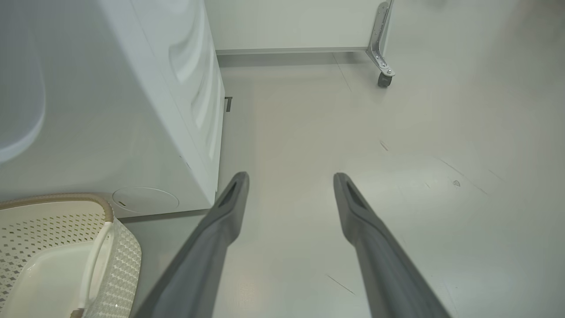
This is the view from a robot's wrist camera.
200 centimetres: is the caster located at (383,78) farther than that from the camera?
nope
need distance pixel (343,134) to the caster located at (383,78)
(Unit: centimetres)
Pixel (343,134) and the caster located at (383,78) are 32.6 centimetres apart.
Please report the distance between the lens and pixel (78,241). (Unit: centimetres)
The range from the camera to pixel (78,241) is 41.7 centimetres.
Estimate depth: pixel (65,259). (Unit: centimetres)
The depth of pixel (65,259) is 41.0 centimetres.
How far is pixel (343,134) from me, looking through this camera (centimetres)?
In this image, the depth of pixel (343,134) is roughly 63.5 centimetres.
